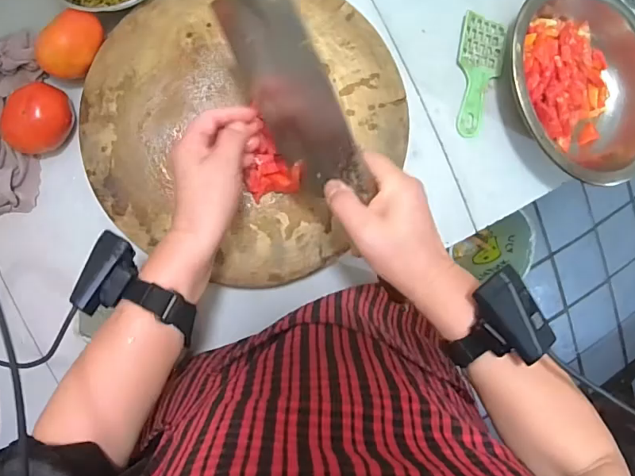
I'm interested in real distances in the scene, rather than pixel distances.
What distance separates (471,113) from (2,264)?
66.1cm

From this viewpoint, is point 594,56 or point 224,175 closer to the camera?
point 224,175

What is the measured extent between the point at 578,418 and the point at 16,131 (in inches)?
24.92

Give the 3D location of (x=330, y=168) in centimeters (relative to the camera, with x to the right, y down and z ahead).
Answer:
(1.1, -5.8, 40.5)

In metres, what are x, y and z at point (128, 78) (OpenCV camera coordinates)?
(-0.211, -0.181, 0.501)

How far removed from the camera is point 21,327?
22.23 inches

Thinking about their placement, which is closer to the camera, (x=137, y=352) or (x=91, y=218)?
(x=137, y=352)

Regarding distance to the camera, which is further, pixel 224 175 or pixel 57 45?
pixel 57 45

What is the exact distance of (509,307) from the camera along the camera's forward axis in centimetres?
32.3

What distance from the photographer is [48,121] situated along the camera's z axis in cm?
49.2

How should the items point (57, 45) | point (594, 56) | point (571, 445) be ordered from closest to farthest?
1. point (571, 445)
2. point (57, 45)
3. point (594, 56)

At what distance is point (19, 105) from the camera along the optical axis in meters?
0.47

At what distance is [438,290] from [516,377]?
9.3 centimetres

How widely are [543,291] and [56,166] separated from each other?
1.47 m

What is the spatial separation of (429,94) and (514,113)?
12.9 centimetres

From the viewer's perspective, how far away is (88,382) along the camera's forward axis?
1.076 feet

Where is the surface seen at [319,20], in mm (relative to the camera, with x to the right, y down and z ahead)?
(4, -249, 522)

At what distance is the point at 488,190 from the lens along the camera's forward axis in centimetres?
62.2

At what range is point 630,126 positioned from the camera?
2.060 ft

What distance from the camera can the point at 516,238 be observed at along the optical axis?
1.23 meters

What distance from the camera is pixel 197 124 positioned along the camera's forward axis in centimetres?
41.1

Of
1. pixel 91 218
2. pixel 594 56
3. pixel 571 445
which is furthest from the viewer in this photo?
pixel 594 56

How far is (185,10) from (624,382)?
1959mm
